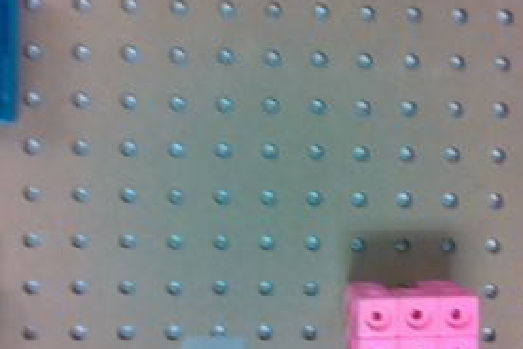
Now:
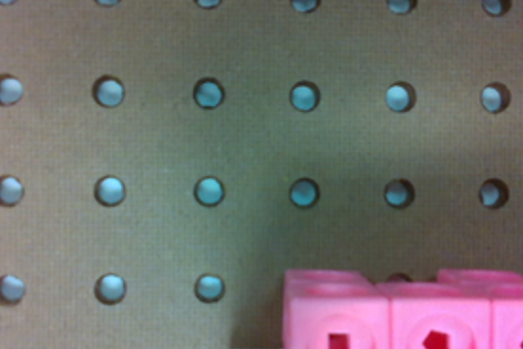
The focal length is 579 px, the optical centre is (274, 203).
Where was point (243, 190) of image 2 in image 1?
[328, 243]
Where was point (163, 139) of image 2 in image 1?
[292, 219]
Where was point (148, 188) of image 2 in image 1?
[284, 242]
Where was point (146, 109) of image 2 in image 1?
[284, 205]
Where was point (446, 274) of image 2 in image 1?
[420, 283]
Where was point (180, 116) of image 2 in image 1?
[300, 208]
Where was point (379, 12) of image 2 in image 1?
[396, 161]
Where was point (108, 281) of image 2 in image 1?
[264, 284]
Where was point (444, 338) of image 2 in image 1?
[419, 312]
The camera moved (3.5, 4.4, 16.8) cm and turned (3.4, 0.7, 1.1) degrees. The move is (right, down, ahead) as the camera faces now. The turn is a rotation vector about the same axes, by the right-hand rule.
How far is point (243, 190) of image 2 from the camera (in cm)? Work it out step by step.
Match in image 1: (328, 243)
Lens distortion: small
Without the rotation = (328, 243) rotated by (-3.4, -0.7, -1.1) degrees = (322, 277)
Disparity in y = 277 − 190 = 87 px
Pixels from centre = 277 − 203 = 74 px
Depth = (focal length × move down − pixels from centre × move ahead) ÷ disparity = (579 × 4.4 − 74 × 16.8) ÷ 87 = (2547.6 − 1243.2) ÷ 87 = 1304.4 ÷ 87 = 15.0 cm
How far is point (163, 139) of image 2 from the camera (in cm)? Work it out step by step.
Match in image 1: (292, 219)
Lens distortion: small
Without the rotation = (292, 219) rotated by (-3.4, -0.7, -1.1) degrees = (286, 253)
Disparity in x = 286 − 163 = 123 px
Pixels from centre = 286 − 274 = 12 px
Depth = (focal length × move right − pixels from centre × move ahead) ÷ disparity = (579 × 3.5 − 12 × 16.8) ÷ 123 = (2026.5 − 201.6) ÷ 123 = 1824.9 ÷ 123 = 14.8 cm
